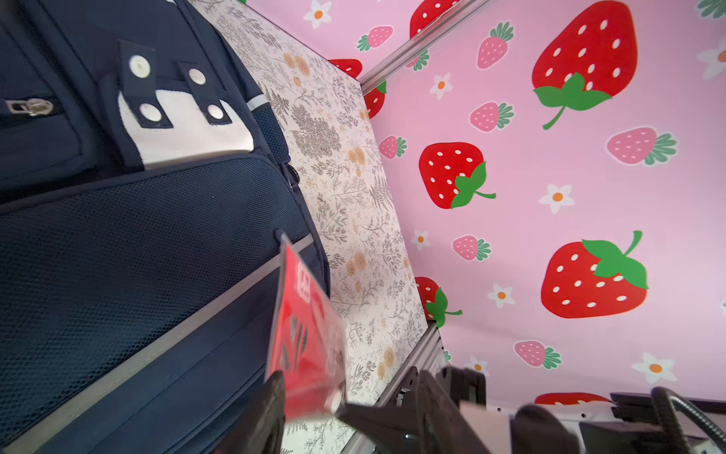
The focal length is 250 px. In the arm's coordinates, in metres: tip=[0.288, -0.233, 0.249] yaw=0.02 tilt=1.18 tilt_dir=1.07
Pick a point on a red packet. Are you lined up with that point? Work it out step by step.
Red packet: at (306, 352)
Where the gripper would land if it went straight down: (194, 381)
Offset right in the picture ≈ 0.023 m
Offset up in the picture ≈ 0.014 m
Picture right, in the arm's axes = (cos(yaw), sin(yaw)) = (cos(0.02), sin(0.02)) = (1.000, 0.020)
Picture up, in the arm's axes = (-sin(yaw), cos(yaw)) = (-0.020, 1.000)
Move = offset right * picture right + offset up * picture up = 0.023 * (1.000, 0.020) + 0.014 * (-0.020, 1.000) = (0.023, 0.014) m
Target = tip + move = (0.288, -0.233) + (0.023, 0.014) = (0.311, -0.219) m
Distance to move = sqrt(0.023^2 + 0.014^2) = 0.027 m
Lined up (within 0.02 m)? 0.027 >= 0.02, so no
